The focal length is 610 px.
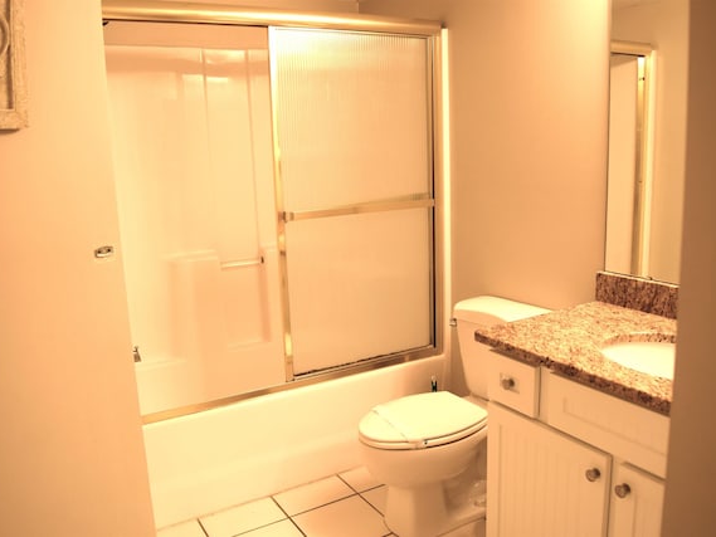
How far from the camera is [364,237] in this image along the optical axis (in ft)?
9.16

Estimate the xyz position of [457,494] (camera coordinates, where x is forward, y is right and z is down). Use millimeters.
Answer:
(2372, 387, 882)

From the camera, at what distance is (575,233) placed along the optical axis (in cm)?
226

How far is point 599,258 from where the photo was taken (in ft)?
7.16

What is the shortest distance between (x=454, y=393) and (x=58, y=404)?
6.09ft

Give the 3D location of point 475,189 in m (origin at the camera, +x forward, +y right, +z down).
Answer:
(2.72, 0.52, -0.35)

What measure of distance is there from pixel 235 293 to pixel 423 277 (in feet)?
3.77

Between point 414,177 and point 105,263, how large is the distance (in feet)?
5.03

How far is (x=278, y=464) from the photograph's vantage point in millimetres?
2602

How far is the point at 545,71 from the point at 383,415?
1.42 meters

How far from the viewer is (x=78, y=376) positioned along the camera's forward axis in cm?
178

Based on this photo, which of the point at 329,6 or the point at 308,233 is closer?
the point at 308,233

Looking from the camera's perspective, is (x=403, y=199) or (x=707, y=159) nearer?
(x=707, y=159)

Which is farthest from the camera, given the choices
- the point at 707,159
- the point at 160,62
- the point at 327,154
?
the point at 160,62

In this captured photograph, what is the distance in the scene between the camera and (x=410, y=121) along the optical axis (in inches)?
111

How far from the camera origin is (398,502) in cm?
226

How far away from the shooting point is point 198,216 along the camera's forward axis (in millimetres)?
3336

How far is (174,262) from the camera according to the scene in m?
3.30

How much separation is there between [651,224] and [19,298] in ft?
6.29

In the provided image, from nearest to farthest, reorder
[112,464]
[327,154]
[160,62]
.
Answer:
[112,464], [327,154], [160,62]

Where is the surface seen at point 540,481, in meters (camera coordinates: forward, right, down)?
(1.64, 0.49, 0.57)

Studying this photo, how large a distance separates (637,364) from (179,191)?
2431mm

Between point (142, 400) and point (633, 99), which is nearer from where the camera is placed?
point (633, 99)
